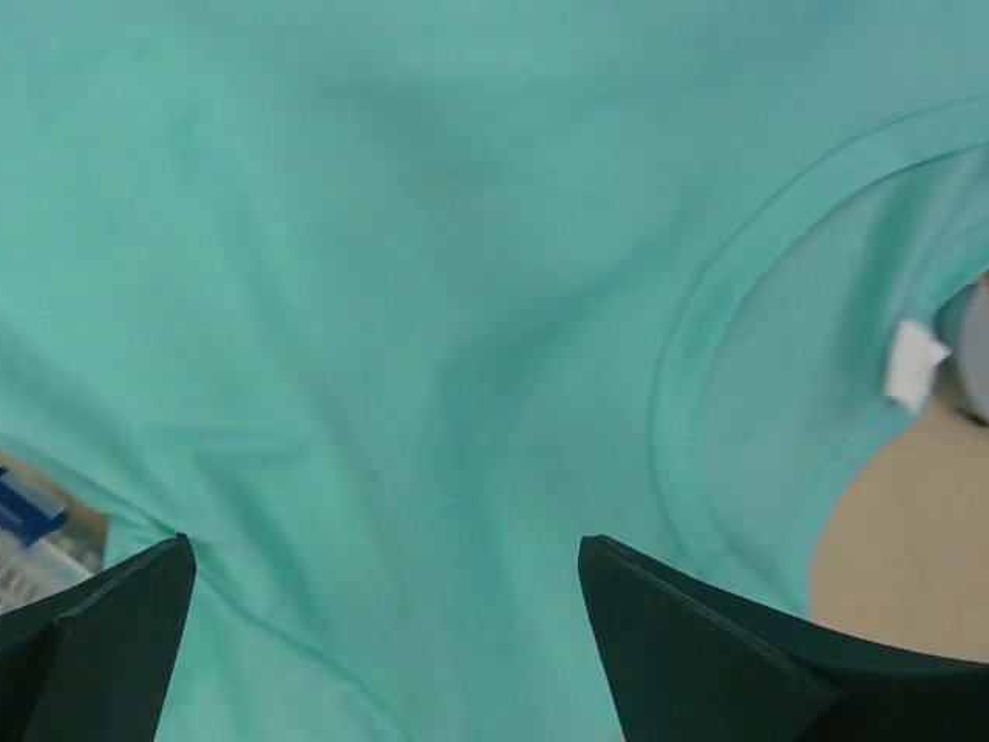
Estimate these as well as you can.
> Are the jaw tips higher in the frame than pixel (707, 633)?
Yes.
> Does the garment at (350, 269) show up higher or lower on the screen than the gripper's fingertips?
In the image, the garment at (350, 269) appears higher than the gripper's fingertips.
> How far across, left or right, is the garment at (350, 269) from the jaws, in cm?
Probably 1 cm left.
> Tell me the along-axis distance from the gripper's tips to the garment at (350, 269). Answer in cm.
The garment at (350, 269) is 10 cm ahead.
